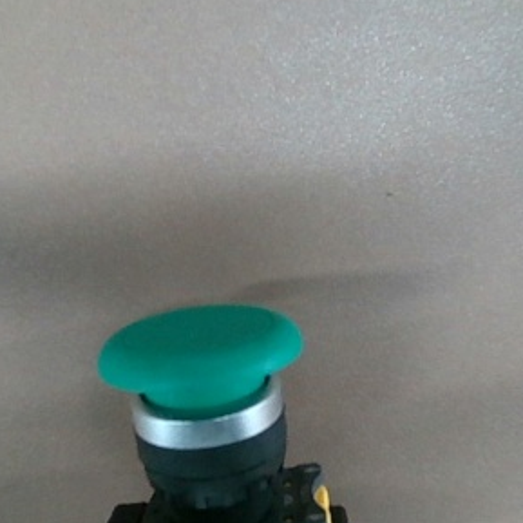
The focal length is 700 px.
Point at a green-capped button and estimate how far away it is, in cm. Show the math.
Location: (196, 361)
Opposite edges: (106, 380), (301, 341)
Apparent size = √((301 − 106)² + (380 − 341)²) = 199 px
True size ≈ 3.9 cm
Distance = focal length × true size / apparent size = 700 × 3.9 / 199 = 13.7 cm
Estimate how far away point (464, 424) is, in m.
0.17
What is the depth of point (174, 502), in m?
0.14
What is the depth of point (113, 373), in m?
0.13
